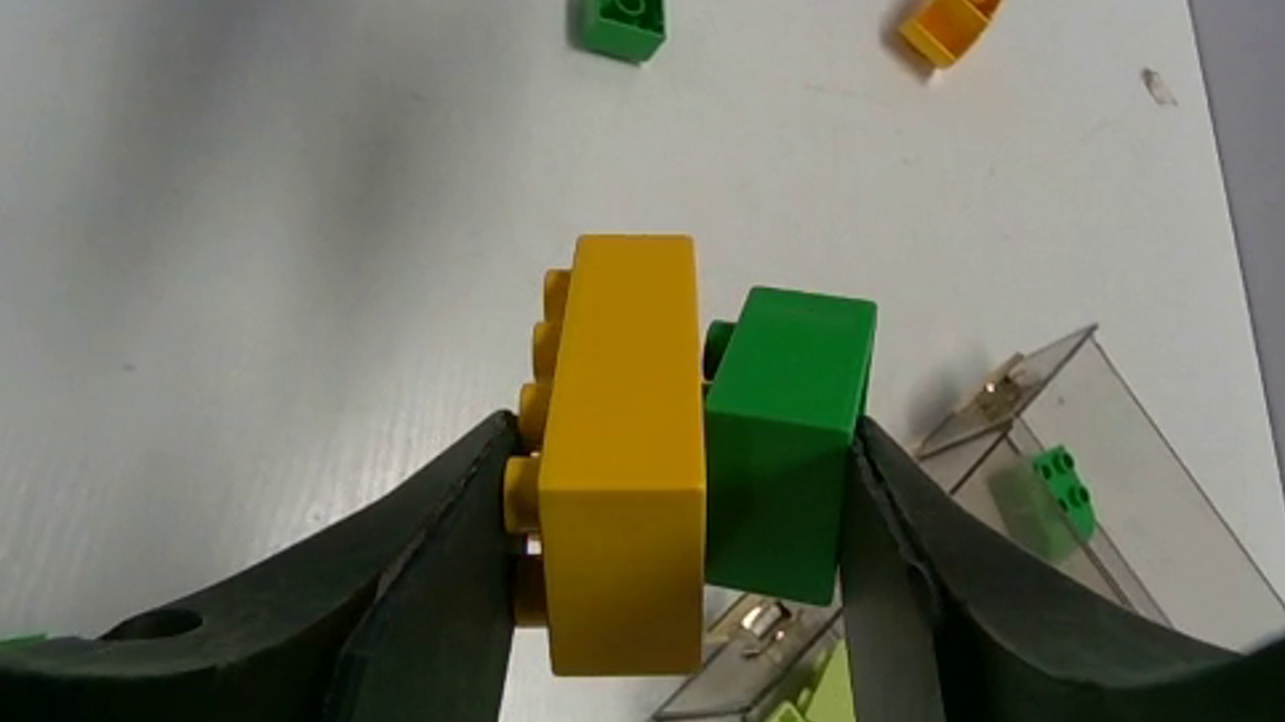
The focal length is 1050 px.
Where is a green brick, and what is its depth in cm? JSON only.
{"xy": [787, 416], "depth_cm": 12.8}
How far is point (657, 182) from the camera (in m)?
0.440
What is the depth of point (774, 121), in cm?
48.7
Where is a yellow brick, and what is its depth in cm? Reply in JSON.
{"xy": [622, 470], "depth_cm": 11.7}
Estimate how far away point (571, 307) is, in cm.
14.6
